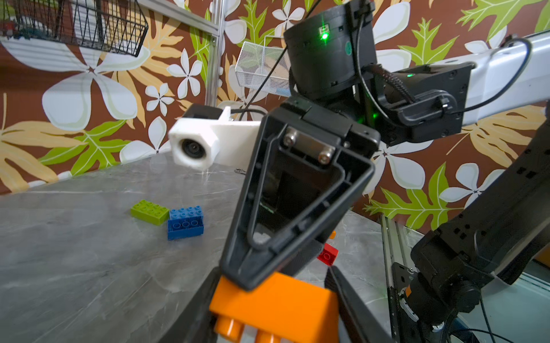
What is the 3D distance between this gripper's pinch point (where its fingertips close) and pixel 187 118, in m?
0.125

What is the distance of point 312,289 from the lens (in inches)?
2.97

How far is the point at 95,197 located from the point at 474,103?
24.13 inches

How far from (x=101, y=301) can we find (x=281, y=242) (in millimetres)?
331

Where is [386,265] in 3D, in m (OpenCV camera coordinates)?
(0.261, 0.210, 0.447)

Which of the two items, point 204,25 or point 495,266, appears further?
point 204,25

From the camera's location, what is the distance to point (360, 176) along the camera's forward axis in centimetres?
8.9

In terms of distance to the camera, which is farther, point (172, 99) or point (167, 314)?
point (172, 99)

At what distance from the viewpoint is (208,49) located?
0.705m

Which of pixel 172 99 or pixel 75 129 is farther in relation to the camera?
pixel 172 99

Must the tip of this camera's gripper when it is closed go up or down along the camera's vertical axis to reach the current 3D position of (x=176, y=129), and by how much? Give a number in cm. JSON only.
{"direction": "up", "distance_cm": 7.9}

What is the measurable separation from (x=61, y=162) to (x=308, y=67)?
60.3 cm

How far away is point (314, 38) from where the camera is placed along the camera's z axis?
14.8cm

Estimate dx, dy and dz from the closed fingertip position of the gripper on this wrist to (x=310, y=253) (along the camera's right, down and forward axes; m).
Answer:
(0.028, 0.008, 0.049)

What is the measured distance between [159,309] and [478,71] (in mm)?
429

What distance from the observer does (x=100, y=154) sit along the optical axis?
0.516 meters

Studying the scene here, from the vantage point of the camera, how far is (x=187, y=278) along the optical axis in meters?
0.314

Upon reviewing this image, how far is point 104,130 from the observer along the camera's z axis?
503mm

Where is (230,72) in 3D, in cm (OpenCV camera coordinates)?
(-16.4, -34.7, 73.4)

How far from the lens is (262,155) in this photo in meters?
0.099

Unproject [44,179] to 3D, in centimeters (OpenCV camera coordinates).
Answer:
(-51.6, 2.2, 43.4)

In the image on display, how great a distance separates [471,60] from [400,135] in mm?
87

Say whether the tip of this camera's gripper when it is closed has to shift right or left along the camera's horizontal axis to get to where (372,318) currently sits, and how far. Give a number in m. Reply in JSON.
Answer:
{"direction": "right", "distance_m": 0.033}

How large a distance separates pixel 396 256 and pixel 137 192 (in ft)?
2.122

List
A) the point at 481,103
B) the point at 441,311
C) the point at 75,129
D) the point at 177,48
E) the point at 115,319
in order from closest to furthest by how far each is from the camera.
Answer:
the point at 481,103 → the point at 115,319 → the point at 441,311 → the point at 75,129 → the point at 177,48

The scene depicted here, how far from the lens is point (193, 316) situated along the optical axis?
0.065 metres

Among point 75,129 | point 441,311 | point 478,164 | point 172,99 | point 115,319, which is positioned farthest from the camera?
point 172,99
